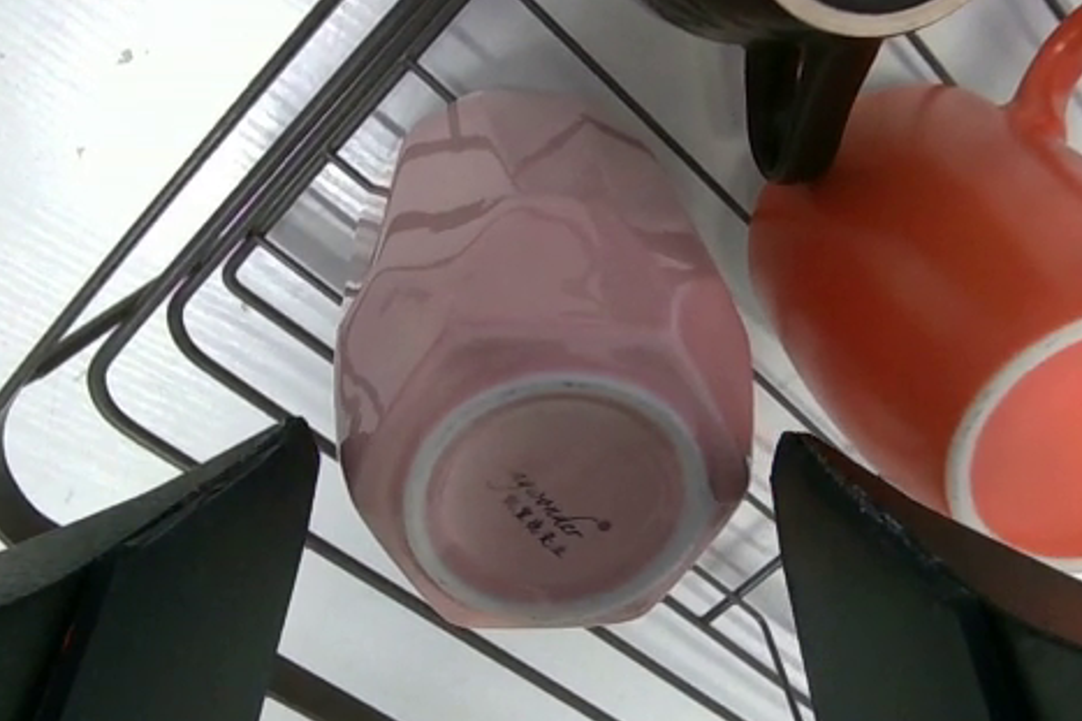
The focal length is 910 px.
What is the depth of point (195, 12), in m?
0.227
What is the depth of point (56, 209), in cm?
24.7
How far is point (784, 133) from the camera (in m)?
0.194
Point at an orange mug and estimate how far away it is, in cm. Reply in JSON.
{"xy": [1027, 344], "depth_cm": 14.7}
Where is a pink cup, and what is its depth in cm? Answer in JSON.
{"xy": [543, 362], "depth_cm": 12.9}
